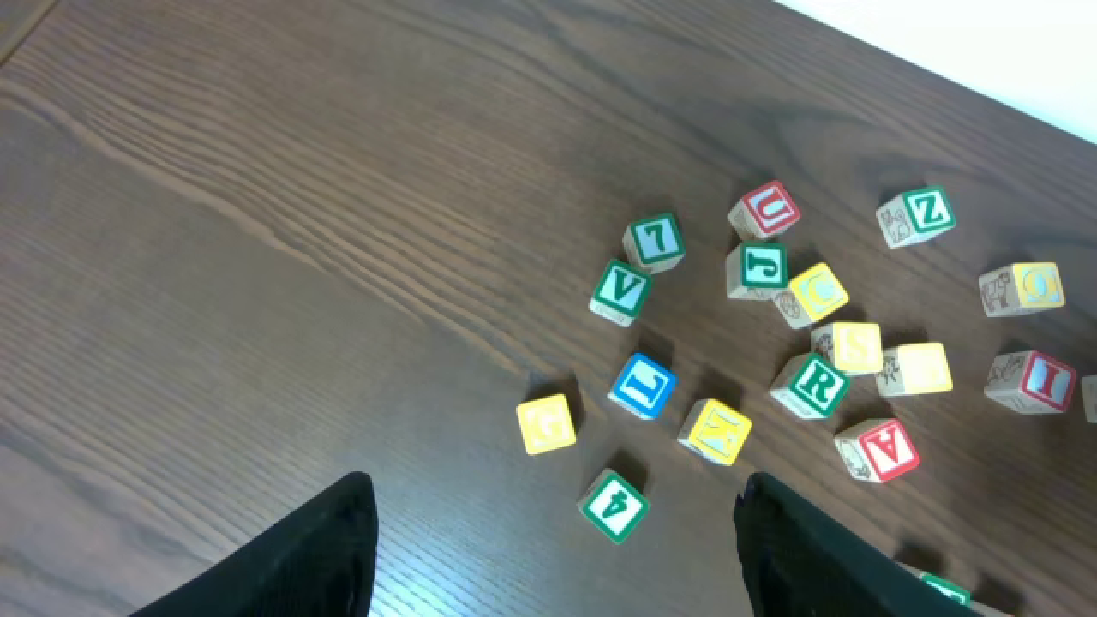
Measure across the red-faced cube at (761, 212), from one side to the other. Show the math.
Actual size ~ 3.2 cm
Edges: (749, 193), (776, 234)
Size in the image = sqrt((776 - 749)**2 + (234 - 193)**2) = 49 px
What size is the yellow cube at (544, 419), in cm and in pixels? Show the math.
Actual size ~ 3.0 cm
Edges: (539, 400), (552, 450)
Size in the image = sqrt((552 - 539)**2 + (450 - 400)**2) = 52 px
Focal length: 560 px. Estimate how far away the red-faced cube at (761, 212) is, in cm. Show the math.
Distance = focal length * actual size / size in the image = 560 * 3.2 / 49 = 36.6 cm
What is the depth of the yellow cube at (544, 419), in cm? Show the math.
Distance = focal length * actual size / size in the image = 560 * 3.0 / 52 = 32.3 cm
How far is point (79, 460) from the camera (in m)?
0.349
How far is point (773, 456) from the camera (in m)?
0.358
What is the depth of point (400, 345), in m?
0.369
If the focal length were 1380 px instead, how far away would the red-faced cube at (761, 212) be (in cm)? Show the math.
Distance = focal length * actual size / size in the image = 1380 * 3.2 / 49 = 90.1 cm
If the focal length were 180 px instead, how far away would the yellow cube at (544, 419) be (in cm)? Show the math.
Distance = focal length * actual size / size in the image = 180 * 3.0 / 52 = 10.4 cm
